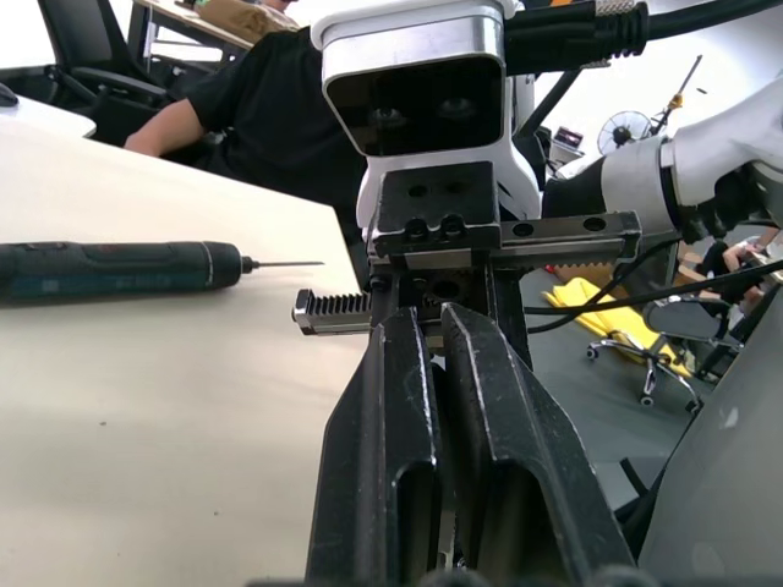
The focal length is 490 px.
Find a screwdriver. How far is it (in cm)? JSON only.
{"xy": [37, 269], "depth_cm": 29.2}
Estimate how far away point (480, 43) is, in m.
0.101
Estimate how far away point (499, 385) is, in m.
0.067
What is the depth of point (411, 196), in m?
0.143
